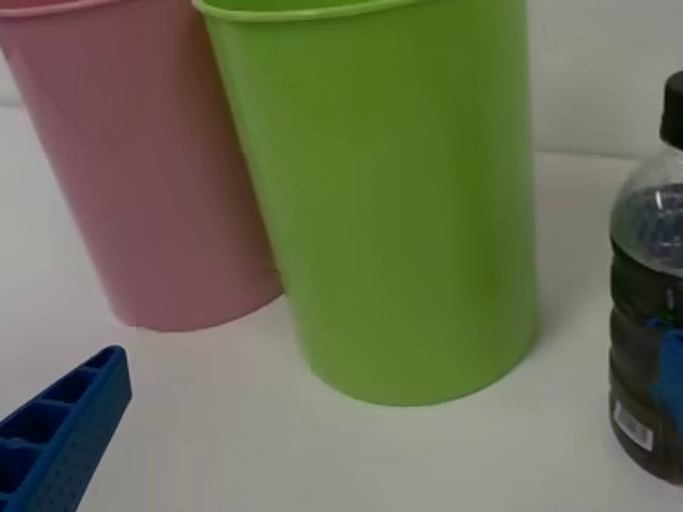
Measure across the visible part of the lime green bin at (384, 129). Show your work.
True size ≈ 13.7 cm
Edge pixels: (254, 186), (528, 152)
Size in pixels = sqrt((528 - 254)^2 + (186 - 152)^2) = 276 px
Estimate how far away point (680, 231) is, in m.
0.268
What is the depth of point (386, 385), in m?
0.375
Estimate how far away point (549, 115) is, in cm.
59.6
